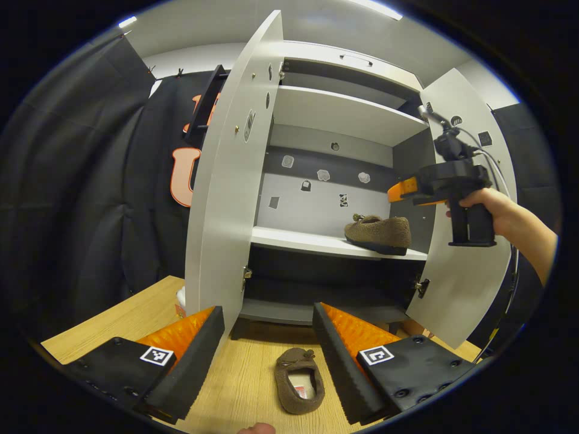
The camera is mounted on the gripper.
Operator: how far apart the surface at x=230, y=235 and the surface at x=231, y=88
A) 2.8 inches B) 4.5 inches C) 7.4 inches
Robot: C
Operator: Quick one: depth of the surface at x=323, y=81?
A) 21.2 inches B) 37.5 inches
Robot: A
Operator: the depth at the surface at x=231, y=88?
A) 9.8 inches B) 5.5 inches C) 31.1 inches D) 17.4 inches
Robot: B
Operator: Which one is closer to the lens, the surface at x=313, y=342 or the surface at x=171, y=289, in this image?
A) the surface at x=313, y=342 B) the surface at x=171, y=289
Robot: A
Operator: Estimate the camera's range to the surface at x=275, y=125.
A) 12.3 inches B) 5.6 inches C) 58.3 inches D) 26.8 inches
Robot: D
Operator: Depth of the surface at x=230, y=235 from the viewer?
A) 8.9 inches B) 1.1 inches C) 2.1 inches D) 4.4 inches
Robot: A
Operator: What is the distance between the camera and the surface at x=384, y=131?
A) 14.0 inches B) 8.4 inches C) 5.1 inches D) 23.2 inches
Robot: D
